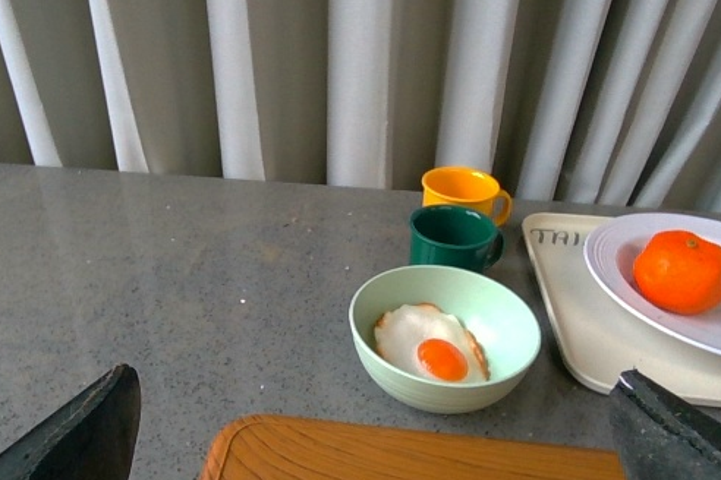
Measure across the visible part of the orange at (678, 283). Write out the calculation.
Physical size ≈ 6.7 cm
Opposite edges: (666, 310), (700, 237)
Apparent size = √((700 - 666)² + (310 - 237)²) = 81 px
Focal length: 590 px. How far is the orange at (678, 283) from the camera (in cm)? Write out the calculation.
Distance from the camera = focal length · physical size / apparent size = 590 · 6.7 / 81 = 48.8 cm
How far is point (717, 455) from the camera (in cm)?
7.5
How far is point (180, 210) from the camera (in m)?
0.655
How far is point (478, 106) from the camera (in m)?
0.624
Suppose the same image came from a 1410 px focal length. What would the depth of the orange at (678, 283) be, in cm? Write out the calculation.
Distance from the camera = focal length · physical size / apparent size = 1410 · 6.7 / 81 = 116.6 cm
